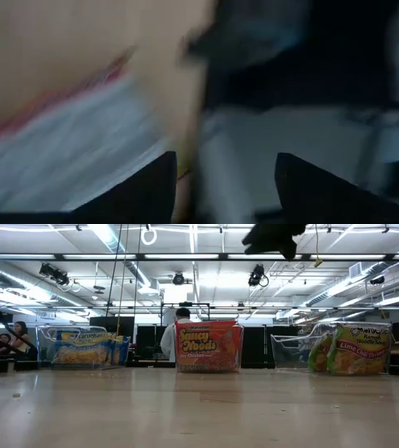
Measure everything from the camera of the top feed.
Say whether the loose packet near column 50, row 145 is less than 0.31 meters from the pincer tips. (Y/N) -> Y
